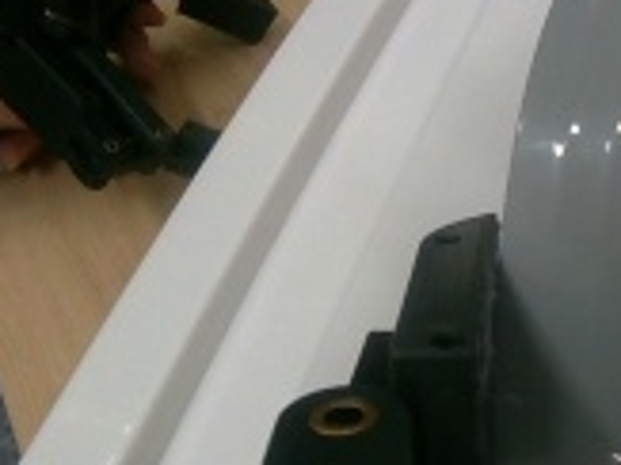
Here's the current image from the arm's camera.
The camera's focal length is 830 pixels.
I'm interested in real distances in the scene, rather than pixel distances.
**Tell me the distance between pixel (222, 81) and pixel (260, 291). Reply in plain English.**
They're about 10.9 in apart.

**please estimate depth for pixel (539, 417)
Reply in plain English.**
Close to 3.3 in.

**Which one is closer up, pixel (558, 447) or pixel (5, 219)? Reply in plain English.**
Going with pixel (558, 447).

